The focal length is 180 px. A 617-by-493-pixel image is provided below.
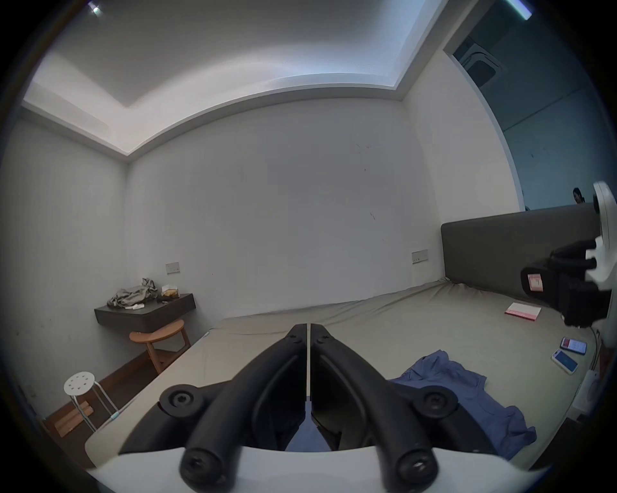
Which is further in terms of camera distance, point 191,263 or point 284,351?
point 191,263

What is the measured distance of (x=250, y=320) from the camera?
1280 mm

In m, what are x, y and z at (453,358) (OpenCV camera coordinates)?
(0.547, 0.420, 0.463)

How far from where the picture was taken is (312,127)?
1.37 metres

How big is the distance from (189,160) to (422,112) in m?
2.24

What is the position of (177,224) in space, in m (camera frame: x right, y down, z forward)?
(-1.191, -0.206, 1.378)

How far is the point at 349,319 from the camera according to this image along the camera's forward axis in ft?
3.50

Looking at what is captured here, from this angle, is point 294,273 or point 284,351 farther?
point 294,273

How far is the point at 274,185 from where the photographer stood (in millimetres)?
1376

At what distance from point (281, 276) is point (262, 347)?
602mm

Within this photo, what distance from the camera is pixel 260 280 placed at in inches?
54.59

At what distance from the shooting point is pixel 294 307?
54.70 inches

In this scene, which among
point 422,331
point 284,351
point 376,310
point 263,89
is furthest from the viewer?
point 263,89

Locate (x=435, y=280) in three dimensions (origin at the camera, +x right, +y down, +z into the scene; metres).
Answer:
(1.145, 0.300, 1.388)

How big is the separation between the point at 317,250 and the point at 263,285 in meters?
0.51

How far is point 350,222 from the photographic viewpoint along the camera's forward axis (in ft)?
4.53

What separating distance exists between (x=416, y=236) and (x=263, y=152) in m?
1.48

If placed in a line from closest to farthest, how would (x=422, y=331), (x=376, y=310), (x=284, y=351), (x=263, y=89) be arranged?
(x=284, y=351), (x=422, y=331), (x=376, y=310), (x=263, y=89)

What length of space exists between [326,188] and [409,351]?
1218mm

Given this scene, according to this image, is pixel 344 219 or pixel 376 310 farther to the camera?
pixel 344 219

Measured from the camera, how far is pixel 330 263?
1.39 meters

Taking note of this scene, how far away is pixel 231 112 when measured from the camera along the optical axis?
1326 mm

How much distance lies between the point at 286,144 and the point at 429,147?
1.29 metres
